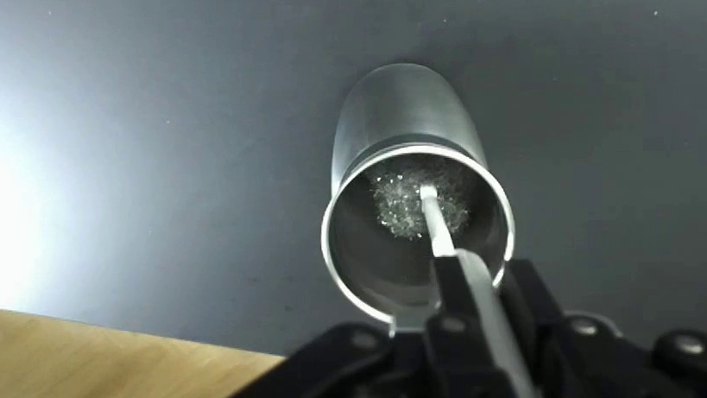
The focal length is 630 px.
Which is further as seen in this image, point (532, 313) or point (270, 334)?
point (270, 334)

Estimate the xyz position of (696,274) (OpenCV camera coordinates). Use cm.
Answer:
(29.0, 6.4, 52.6)

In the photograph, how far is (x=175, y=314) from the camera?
55.7 centimetres

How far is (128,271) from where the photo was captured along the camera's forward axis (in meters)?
0.55

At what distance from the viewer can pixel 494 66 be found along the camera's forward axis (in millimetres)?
477

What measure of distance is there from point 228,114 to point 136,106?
2.78 inches

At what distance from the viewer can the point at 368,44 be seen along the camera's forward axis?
47.6 cm

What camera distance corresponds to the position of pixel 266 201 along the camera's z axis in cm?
52.0

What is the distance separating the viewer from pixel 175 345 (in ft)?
4.70

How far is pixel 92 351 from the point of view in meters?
1.45

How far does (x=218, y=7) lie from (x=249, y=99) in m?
0.07

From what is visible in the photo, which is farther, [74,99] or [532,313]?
[74,99]

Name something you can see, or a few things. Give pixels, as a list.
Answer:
- brush (438, 228)

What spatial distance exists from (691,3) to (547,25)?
10.3 centimetres

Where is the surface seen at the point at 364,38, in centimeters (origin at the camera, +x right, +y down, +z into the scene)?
(0.9, -11.9, 47.5)

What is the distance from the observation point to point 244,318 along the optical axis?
55.6 cm

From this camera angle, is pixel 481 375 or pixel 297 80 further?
pixel 297 80

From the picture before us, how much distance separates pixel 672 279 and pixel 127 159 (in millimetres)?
463
